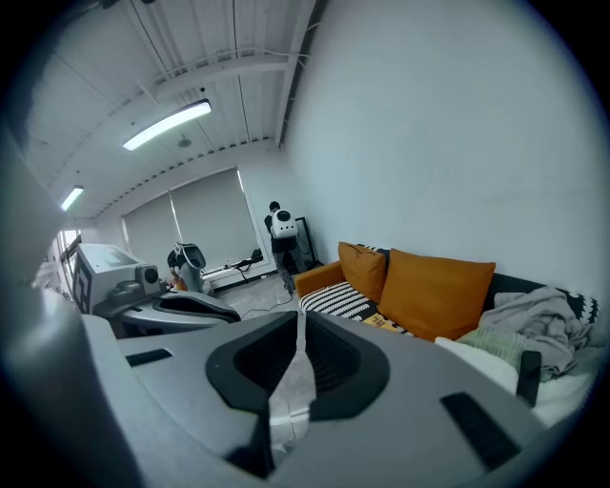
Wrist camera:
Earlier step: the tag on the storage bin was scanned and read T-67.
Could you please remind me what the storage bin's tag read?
T-67
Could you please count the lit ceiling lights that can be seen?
Two
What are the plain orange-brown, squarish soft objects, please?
Cushions
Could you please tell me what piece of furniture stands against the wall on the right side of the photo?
A sofa
Is it more than 0.3 m from the camera to the point at pixel (385,324)? Reply YES or NO.
YES
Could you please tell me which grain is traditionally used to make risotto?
Rice
